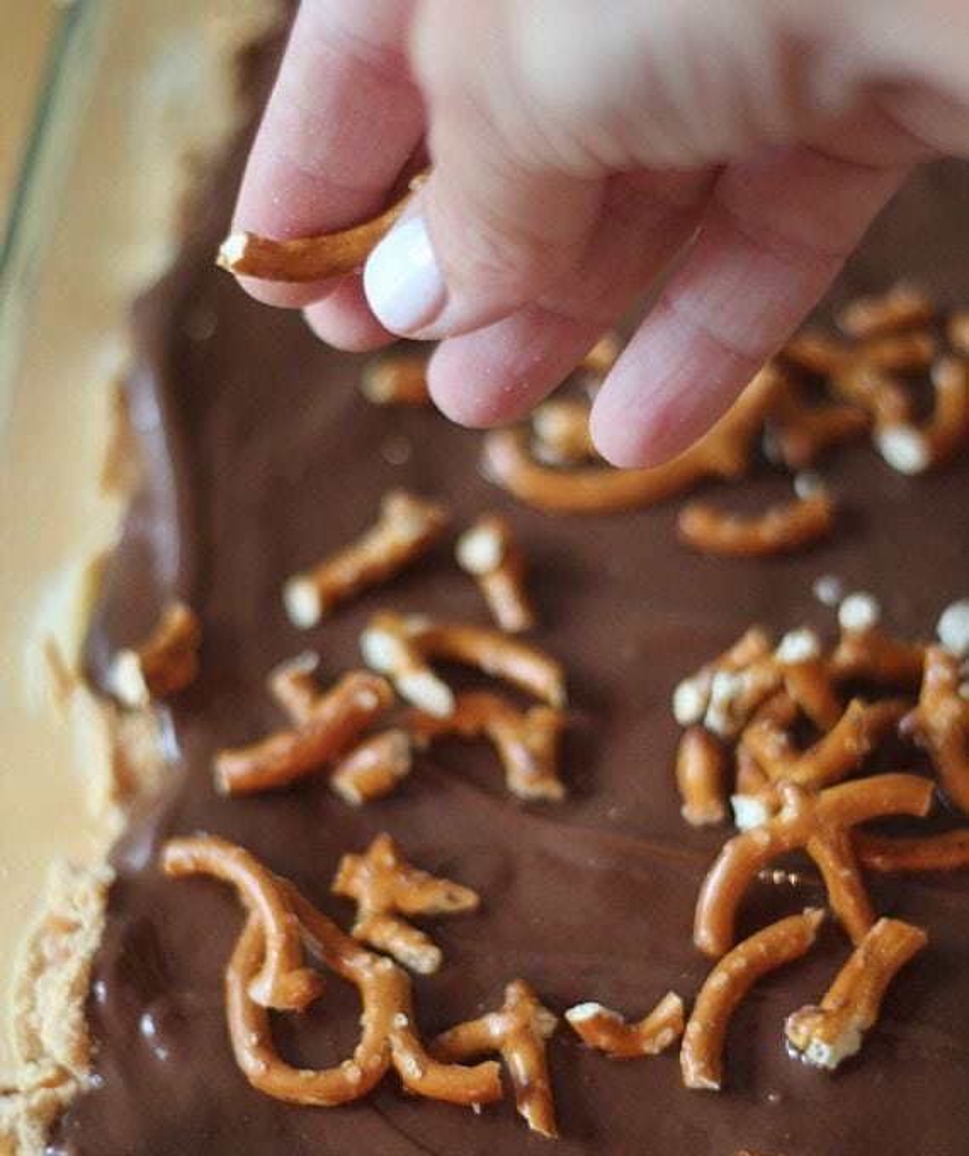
greater camera distance (point (436, 41), the pretzel twist piece located at (629, 483)): the pretzel twist piece located at (629, 483)
greater camera distance (point (803, 777), point (776, 388)): point (776, 388)
point (315, 832) distance to camera: 0.316 m
3D distance between the pretzel twist piece located at (629, 483) and point (315, 832): 0.070 m
point (803, 777) to point (436, 41) dist: 0.110 m
